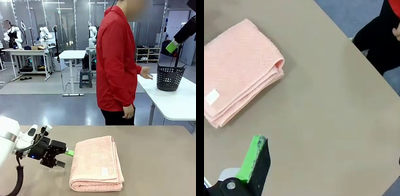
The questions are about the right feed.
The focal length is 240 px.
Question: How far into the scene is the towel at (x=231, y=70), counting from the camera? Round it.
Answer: 62 centimeters

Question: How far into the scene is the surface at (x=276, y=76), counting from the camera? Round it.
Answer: 64 centimeters

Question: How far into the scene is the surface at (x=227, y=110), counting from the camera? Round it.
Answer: 60 centimeters

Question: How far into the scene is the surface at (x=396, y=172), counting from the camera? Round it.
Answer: 67 centimeters

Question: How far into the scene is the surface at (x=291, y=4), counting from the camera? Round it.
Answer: 72 centimeters

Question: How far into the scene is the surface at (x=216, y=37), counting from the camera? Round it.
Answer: 68 centimeters

